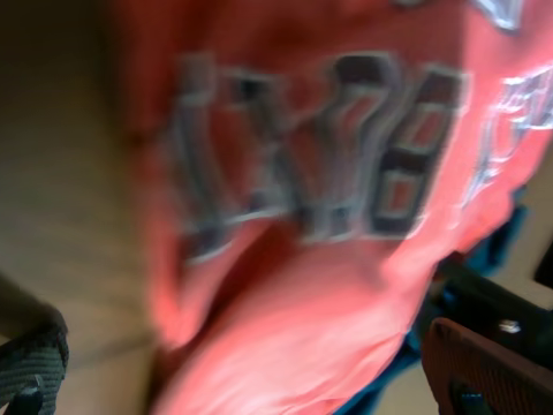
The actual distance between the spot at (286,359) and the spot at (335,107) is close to 8 cm.
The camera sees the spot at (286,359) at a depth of 12 cm.
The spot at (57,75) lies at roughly 6 cm from the camera.
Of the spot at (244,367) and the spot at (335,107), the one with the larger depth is the spot at (244,367).
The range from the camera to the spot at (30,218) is 7 cm.
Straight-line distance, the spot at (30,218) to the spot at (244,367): 8 cm.
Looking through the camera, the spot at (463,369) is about 8 cm away.
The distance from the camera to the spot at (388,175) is 9 cm.
